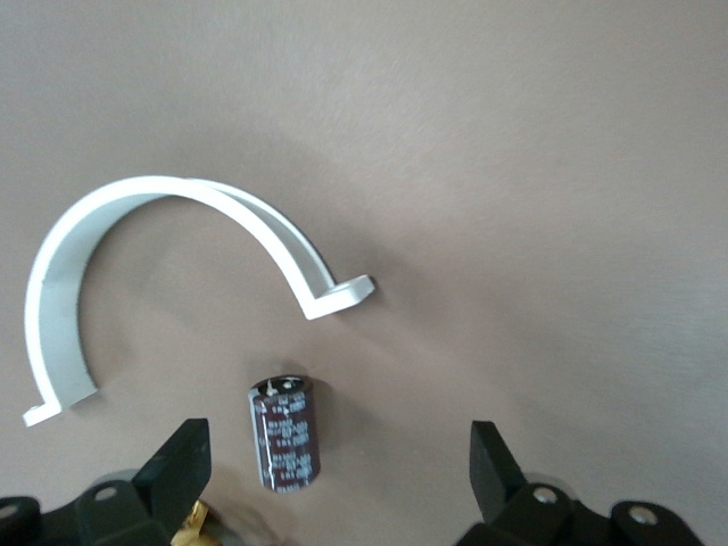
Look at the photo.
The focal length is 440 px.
Prompt: What's the dark brown cylindrical capacitor seen at (x=281, y=400)'s width?
1. 0.027 m
2. 0.057 m
Response: 1. 0.027 m

Prompt: The dark brown cylindrical capacitor seen at (x=281, y=400) and the white curved strip seen at (x=64, y=381): distance?
1. 0.128 m
2. 0.203 m
Response: 1. 0.128 m

Prompt: Let me know the length of the dark brown cylindrical capacitor seen at (x=281, y=400).
1. 0.052 m
2. 0.030 m
Response: 1. 0.052 m

Prompt: From the camera's point of view, which is nearer: the dark brown cylindrical capacitor seen at (x=281, y=400) or the white curved strip seen at (x=64, y=381)?
1. the white curved strip
2. the dark brown cylindrical capacitor
Response: 2. the dark brown cylindrical capacitor

